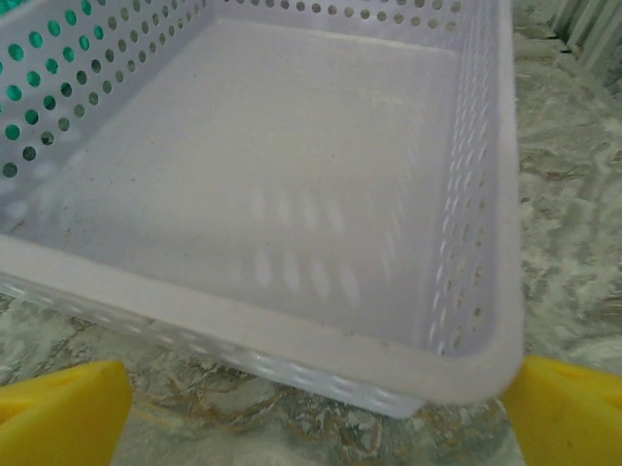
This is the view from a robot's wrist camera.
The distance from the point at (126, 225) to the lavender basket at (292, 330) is 6.2 inches.
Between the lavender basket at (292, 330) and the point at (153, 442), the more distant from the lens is the point at (153, 442).
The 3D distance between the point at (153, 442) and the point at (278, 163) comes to 6.4 inches.
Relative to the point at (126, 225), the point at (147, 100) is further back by 2.9 inches.
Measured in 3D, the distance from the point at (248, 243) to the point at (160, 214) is 2.2 inches.
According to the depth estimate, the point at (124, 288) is 3.9 inches from the camera.
